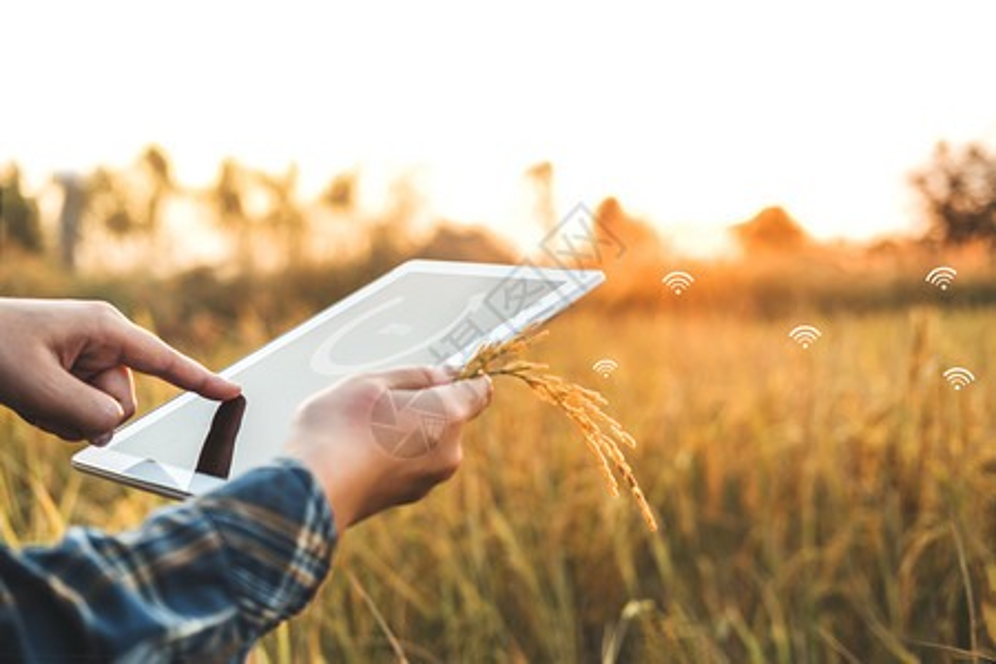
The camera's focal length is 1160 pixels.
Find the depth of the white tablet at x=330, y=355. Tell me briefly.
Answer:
Its depth is about 0.626 m.
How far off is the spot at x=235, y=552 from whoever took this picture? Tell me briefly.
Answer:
It's about 0.425 m away.
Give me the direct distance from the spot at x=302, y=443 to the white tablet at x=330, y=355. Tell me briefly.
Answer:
Best guess: 0.175 m.
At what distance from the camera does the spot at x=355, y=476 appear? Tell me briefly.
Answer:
0.459 m, roughly.
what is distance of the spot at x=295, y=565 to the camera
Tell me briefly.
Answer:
It's 0.433 m away.
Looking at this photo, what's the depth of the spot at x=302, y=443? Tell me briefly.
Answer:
It's 0.454 m away.
